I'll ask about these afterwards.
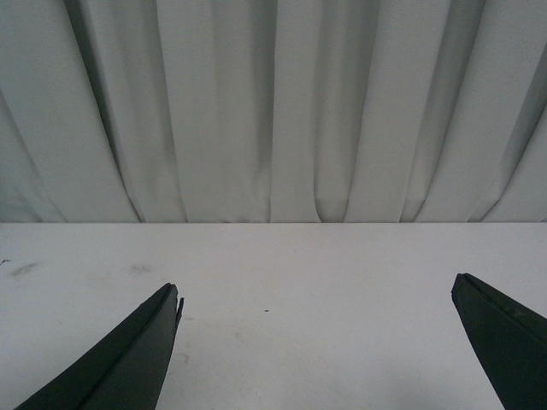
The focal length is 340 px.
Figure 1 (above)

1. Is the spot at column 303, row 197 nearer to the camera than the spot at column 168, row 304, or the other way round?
spot at column 168, row 304
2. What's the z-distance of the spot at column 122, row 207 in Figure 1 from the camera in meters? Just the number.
0.579
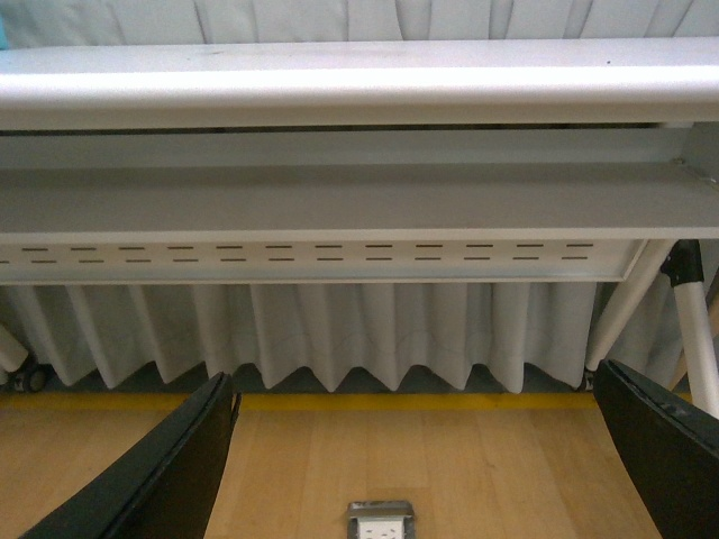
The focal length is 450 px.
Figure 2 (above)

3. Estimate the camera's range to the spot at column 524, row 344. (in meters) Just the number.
0.949
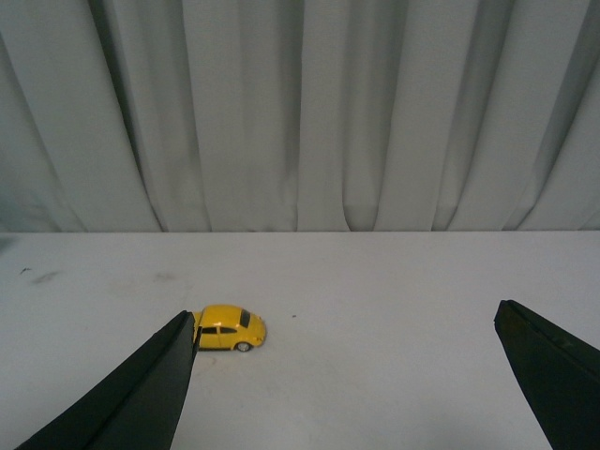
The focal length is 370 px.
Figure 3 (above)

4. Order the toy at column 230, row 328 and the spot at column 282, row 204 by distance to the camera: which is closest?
toy at column 230, row 328
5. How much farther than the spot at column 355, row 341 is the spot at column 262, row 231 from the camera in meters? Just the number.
0.150
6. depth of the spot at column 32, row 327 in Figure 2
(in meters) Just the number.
1.023
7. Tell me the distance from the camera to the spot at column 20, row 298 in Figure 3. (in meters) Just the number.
0.499
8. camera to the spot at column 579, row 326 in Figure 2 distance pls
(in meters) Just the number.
0.909
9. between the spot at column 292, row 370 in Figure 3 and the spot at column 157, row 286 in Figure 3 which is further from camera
spot at column 157, row 286 in Figure 3
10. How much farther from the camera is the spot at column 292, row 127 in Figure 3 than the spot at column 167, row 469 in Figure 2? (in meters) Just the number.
0.410
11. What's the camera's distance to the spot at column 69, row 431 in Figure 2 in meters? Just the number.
0.869
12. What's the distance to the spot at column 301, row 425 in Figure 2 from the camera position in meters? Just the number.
0.869
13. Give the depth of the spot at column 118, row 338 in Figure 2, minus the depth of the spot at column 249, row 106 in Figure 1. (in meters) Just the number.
0.534
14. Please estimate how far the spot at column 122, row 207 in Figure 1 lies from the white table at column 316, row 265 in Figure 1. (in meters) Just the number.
0.341
